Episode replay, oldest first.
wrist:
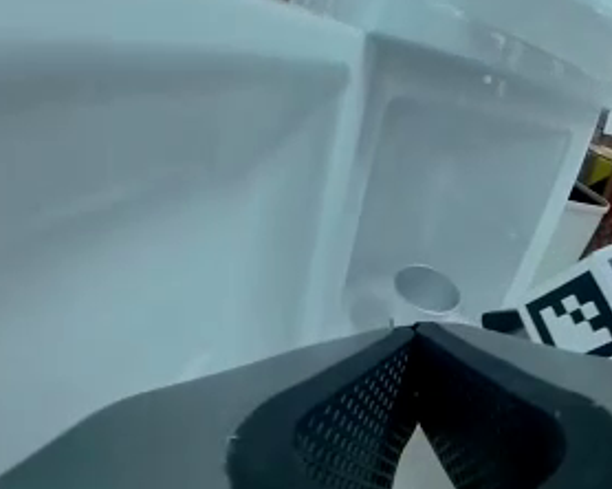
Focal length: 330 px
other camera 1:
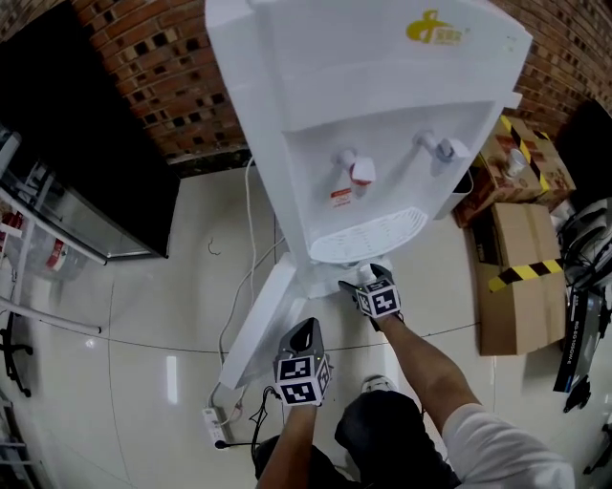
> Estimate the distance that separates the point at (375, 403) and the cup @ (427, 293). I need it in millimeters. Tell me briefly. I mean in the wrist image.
The distance is about 270 millimetres.
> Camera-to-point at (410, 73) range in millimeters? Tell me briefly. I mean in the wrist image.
I'd say 145 millimetres.
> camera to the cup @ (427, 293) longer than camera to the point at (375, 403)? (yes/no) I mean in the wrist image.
Yes.
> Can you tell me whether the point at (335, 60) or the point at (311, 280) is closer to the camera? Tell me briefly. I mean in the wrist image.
I'd say the point at (335, 60).
